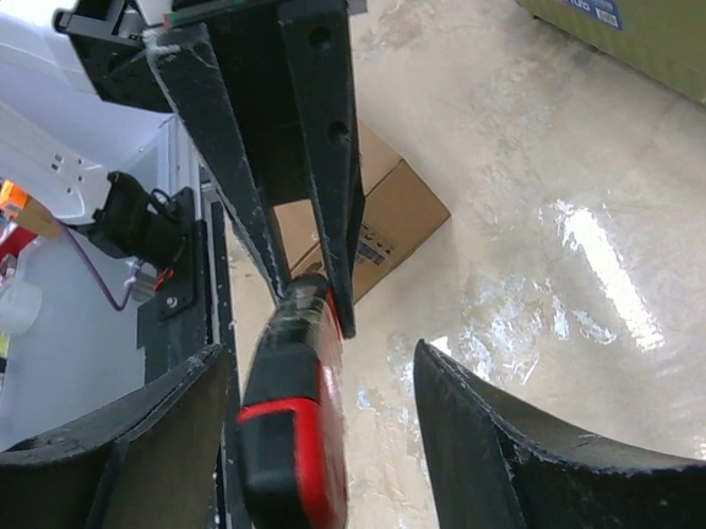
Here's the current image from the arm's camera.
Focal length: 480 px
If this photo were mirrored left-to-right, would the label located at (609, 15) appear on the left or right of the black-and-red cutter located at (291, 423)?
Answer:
left
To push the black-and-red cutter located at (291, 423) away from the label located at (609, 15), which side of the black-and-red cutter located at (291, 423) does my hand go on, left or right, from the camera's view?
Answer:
right
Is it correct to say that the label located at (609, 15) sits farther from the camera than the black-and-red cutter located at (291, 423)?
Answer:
yes
